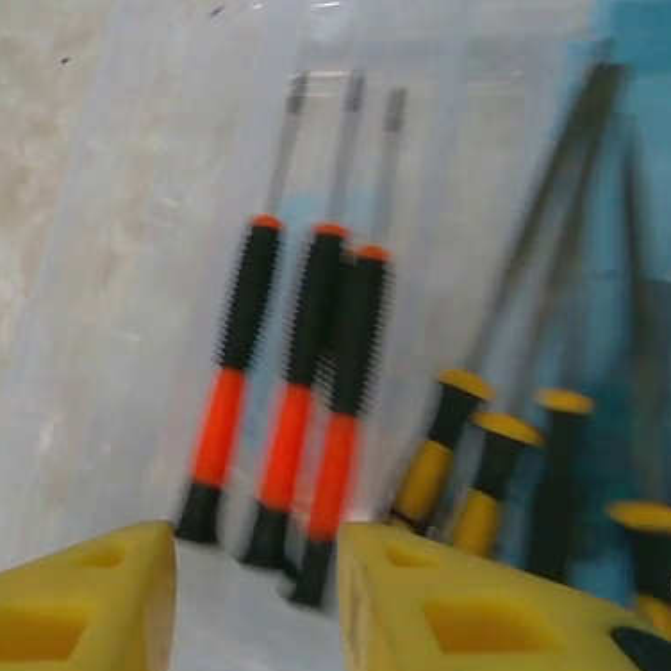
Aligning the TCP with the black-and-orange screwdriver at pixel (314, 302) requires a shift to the right.
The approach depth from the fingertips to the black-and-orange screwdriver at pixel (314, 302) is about 0.10 m.
